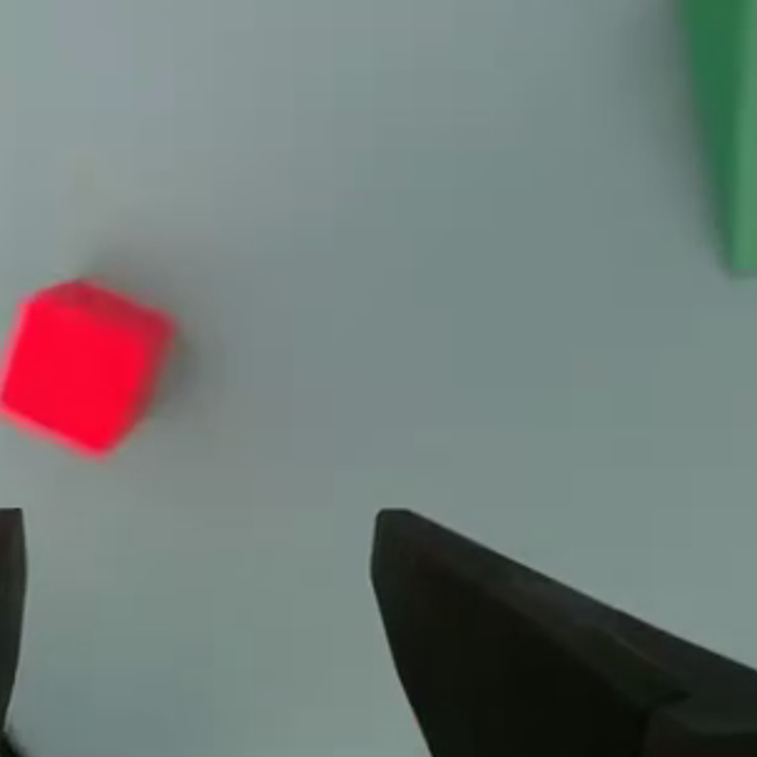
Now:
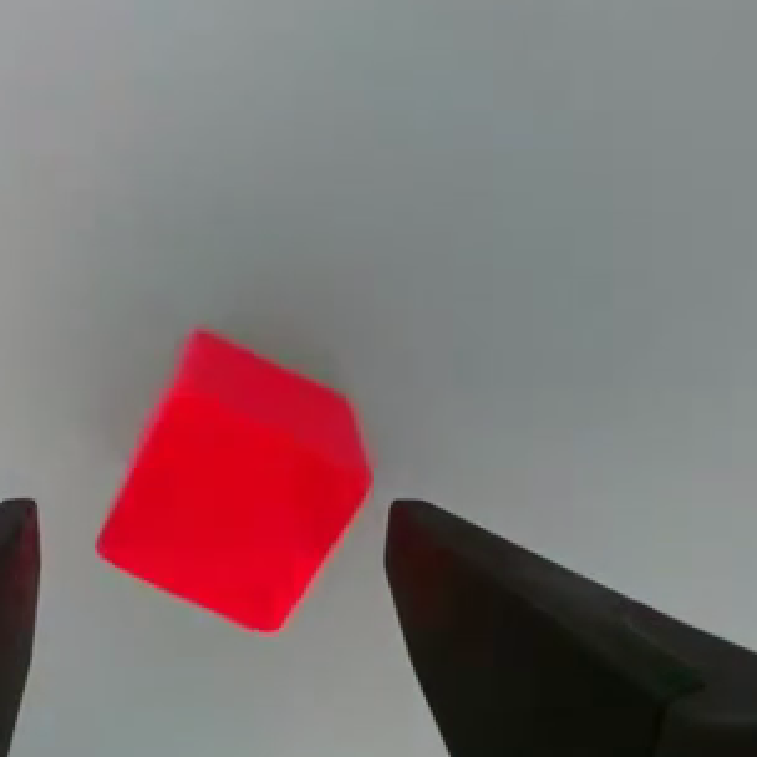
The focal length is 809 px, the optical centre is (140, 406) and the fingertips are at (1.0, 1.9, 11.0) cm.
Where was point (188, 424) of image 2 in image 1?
[55, 327]
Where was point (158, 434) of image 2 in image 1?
[32, 330]
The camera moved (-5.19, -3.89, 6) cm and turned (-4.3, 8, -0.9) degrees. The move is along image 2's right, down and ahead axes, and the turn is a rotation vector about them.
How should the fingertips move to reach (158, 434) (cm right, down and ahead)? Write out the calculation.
Same point in image 1: (32, 330)
Lens distortion: small
With the camera's turn undone = (32, 330) rotated by (4.3, -8, 0.9) degrees = (-86, 262)
Parallax in x = -86 − 158 = -244 px
Pixels from centre = -86 − 140 = -226 px
Depth = (focal length × move right − pixels from centre × move ahead) / parallax = (809 × (-5.19) − (-226) × 6) / (-244) = (-4198.71 − (-1356)) / (-244) = -2842.71 / (-244) = 11.7 cm
Right of the camera = (x − centre x) × depth / focal length = (158 − 140) × 11.7 / 809 = 0.3 cm
Down from the camera = (y − centre y) × depth / focal length = (434 − 406) × 11.7 / 809 = 0.4 cm
Offset = (right, down, depth) − fingertips = (0.3, 0.4, 11.7) − (1.0, 1.9, 11.0) = (-0.7, -1.5, 0.7) cm
Would the fingertips close on that exact spot? maybe
